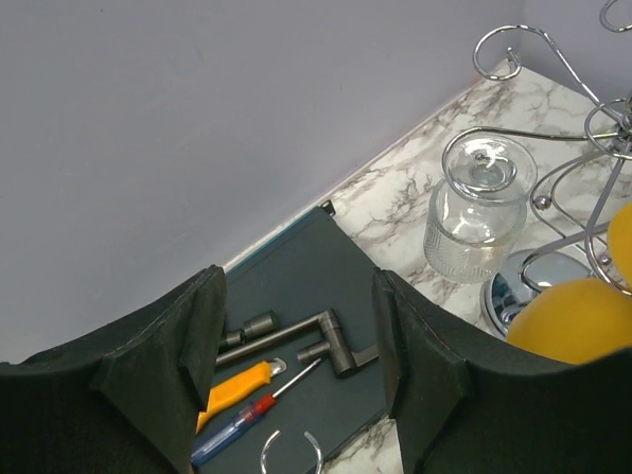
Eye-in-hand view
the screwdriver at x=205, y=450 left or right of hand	Left.
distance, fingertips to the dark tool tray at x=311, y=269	449 millimetres.
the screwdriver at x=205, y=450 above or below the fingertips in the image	Below.
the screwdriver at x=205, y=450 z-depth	489 millimetres.
